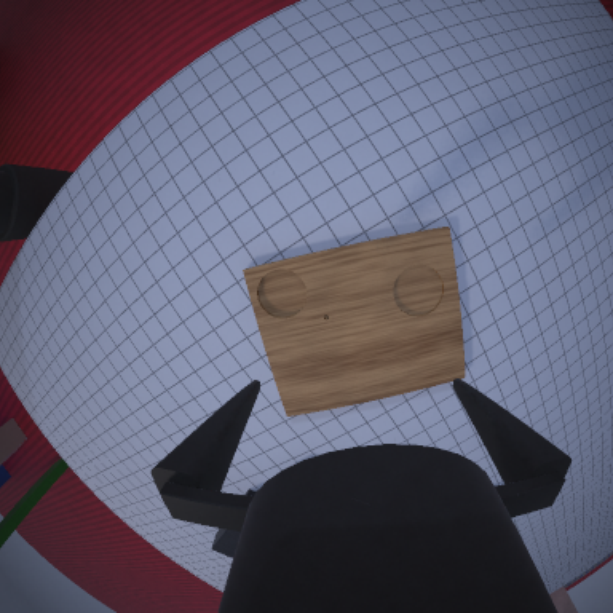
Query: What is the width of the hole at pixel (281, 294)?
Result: Roughly 0.04 meters
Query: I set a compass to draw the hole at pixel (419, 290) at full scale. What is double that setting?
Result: Roughly 0.04 meters
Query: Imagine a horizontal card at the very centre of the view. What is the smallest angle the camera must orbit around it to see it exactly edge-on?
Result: Roughly 75 degrees
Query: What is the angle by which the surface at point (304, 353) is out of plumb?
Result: Roughly 90 degrees
